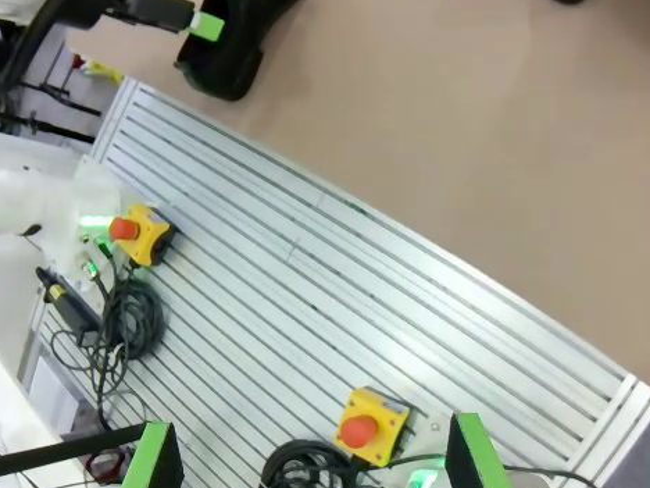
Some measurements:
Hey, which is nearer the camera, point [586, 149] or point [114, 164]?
Point [586, 149].
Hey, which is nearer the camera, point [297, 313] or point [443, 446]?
Point [443, 446].
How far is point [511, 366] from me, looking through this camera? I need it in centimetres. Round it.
Looks like 58cm.
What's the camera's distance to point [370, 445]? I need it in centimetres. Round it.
Point [370, 445] sits about 58cm away.
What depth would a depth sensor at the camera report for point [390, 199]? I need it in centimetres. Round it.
About 53cm from the camera.
